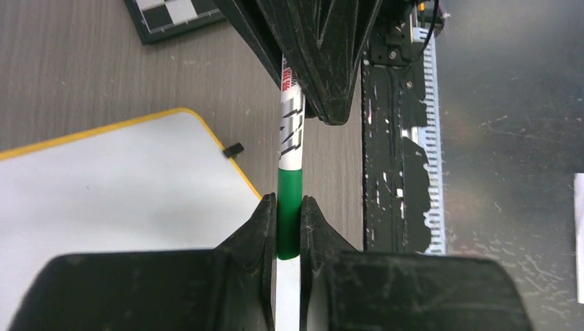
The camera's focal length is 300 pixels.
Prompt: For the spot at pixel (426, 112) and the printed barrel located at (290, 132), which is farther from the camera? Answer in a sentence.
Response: Of the spot at pixel (426, 112) and the printed barrel located at (290, 132), the more remote from the camera is the spot at pixel (426, 112).

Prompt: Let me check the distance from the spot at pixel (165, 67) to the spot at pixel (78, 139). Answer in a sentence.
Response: Measured point to point, the spot at pixel (165, 67) and the spot at pixel (78, 139) are 0.206 m apart.

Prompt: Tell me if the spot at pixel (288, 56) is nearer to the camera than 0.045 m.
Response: No

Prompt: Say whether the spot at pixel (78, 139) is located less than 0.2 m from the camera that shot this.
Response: No

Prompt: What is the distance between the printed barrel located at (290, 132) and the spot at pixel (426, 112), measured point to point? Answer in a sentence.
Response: From the printed barrel located at (290, 132) to the spot at pixel (426, 112) it is 0.428 m.

